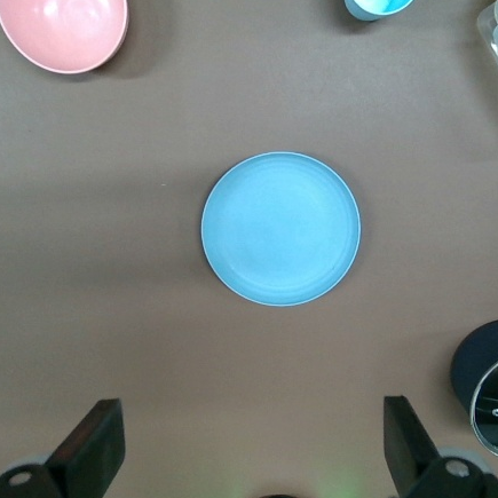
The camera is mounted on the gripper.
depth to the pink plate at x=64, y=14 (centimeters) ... 50.5
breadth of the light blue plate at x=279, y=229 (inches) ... 8.0
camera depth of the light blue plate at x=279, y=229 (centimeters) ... 58.2
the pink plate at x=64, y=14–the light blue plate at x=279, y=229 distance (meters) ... 0.357
